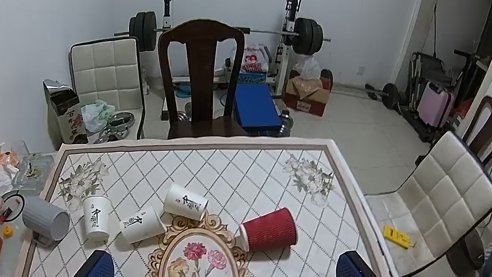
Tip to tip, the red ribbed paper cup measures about 0.113 metres.
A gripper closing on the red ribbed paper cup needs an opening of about 0.074 metres.
